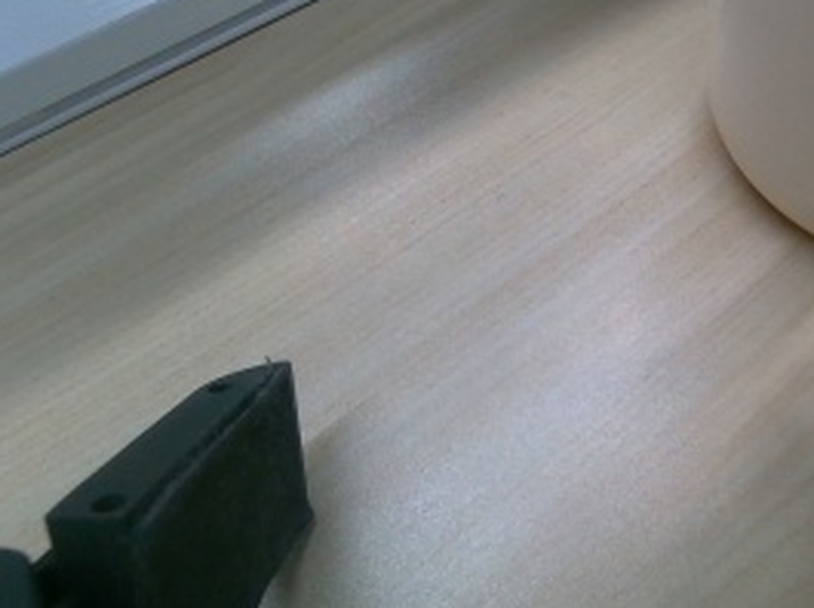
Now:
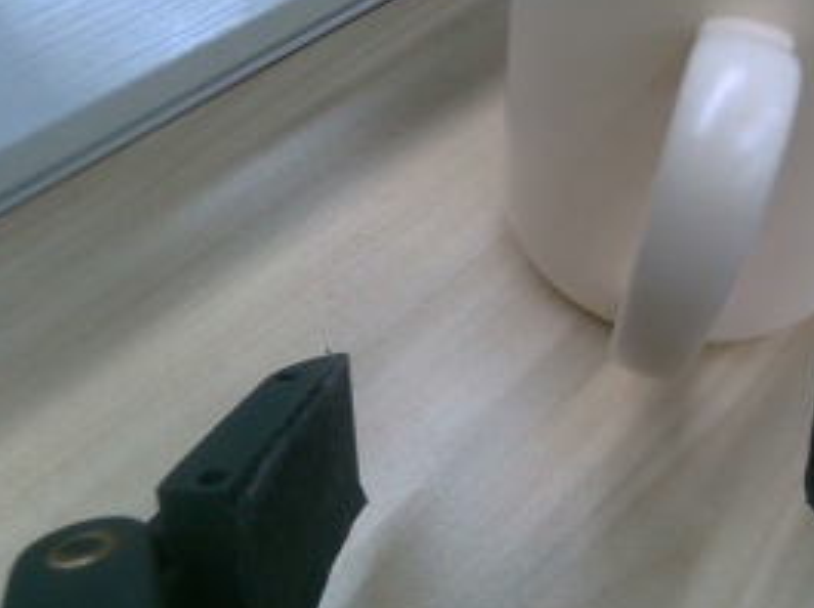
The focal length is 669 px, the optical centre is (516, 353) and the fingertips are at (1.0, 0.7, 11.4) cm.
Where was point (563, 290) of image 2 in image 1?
[779, 206]
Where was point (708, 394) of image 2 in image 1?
out of view
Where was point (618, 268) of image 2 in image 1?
out of view
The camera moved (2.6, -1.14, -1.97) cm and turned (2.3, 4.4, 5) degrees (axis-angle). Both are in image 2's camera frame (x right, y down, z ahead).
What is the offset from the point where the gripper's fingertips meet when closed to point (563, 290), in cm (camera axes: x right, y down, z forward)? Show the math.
Same point in image 1: (779, 206)
Lens distortion: small
With the camera's turn undone = (779, 206) rotated by (-2.3, -4.4, -5) degrees = (707, 218)
Shift in x = 707 − 563 = 144 px
Pixels from centre = 707 − 516 = 191 px
Depth = (focal length × move right − pixels from centre × move ahead) ÷ shift = (669 × 2.6 − 191 × (-1.97)) ÷ 144 = (1739.4 − (-376.27)) ÷ 144 = 2115.67 ÷ 144 = 14.7 cm
Right of the camera = (x − centre x) × depth ÷ focal length = (563 − 516) × 14.7 ÷ 669 = 1.0 cm
Down from the camera = (y − centre y) × depth ÷ focal length = (290 − 353) × 14.7 ÷ 669 = -1.4 cm
Offset = (right, down, depth) − fingertips = (1.0, -1.4, 14.7) − (1.0, 0.7, 11.4) = (0.0, -2.1, 3.3) cm
Is that point where the fingertips would close? no
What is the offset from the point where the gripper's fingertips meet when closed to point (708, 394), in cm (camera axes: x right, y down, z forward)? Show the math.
Same point in image 1: out of view, so can't triangulate
Depth ≈ 13.8 cm
Right of the camera = (x − centre x) × depth ÷ focal length = (708 − 516) × 13.8 ÷ 669 = 4.0 cm
Down from the camera = (y − centre y) × depth ÷ focal length = (394 − 353) × 13.8 ÷ 669 = 0.8 cm
Offset = (right, down, depth) − fingertips = (4.0, 0.8, 13.8) − (1.0, 0.7, 11.4) = (3.0, 0.1, 2.4) cm
Is that point where the fingertips would close? no
